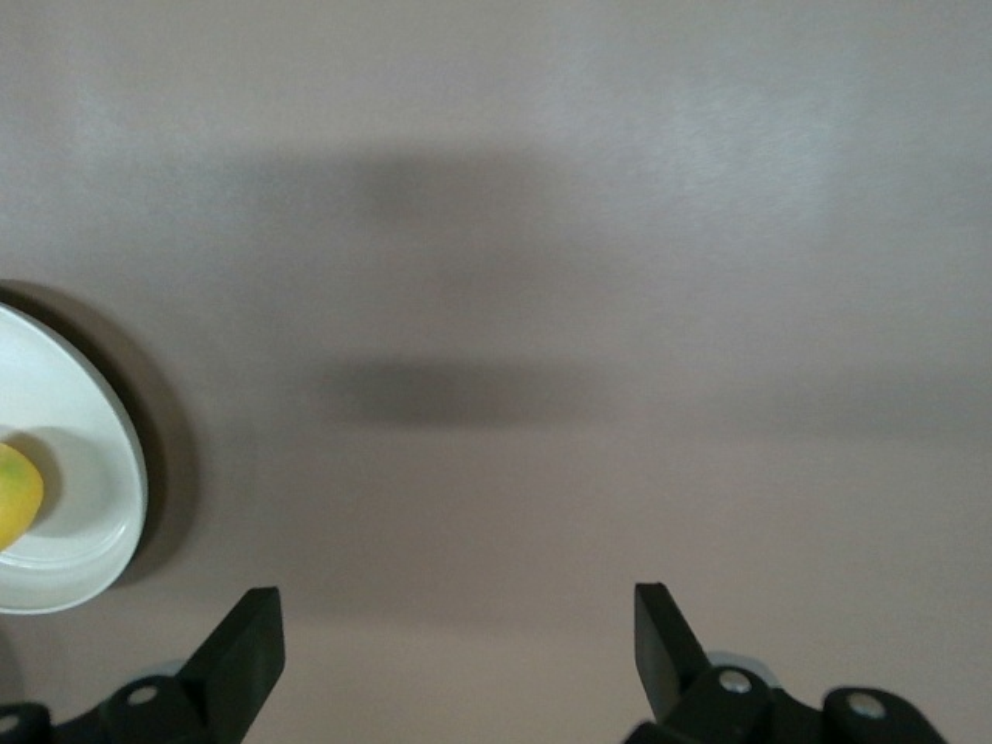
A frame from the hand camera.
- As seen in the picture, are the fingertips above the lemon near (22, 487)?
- no
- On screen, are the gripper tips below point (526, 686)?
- no
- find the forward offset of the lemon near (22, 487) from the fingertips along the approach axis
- 6.1 inches
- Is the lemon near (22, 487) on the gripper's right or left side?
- left
